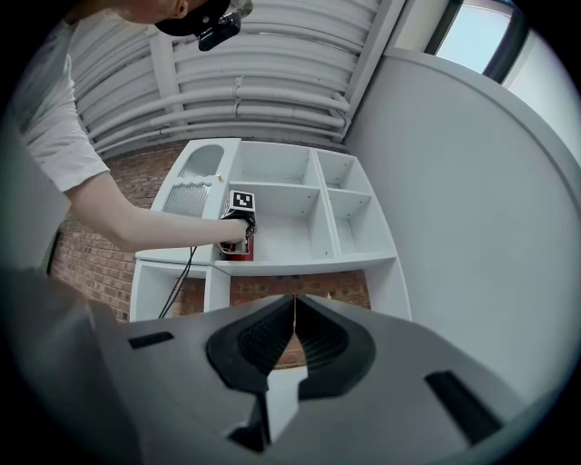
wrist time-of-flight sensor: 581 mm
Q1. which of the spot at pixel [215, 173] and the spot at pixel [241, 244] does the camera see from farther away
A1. spot at pixel [215, 173]

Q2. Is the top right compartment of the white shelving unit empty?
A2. Yes, it looks empty.

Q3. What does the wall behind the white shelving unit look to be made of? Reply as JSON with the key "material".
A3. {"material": "brick"}

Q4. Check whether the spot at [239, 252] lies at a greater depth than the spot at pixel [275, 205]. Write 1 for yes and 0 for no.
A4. 0

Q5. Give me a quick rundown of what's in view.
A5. A person in a white short-sleeved top is reaching an arm toward a white shelving unit with open compartments, with a device with a black-and-white marker at their hand. Dark gripper fingers show at the bottom of the frame, and a plain pale panel is on the right. White pipes run across the upper part of the scene.

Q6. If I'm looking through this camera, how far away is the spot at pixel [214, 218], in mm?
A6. 407

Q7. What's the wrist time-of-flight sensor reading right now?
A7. It reads 581 mm.

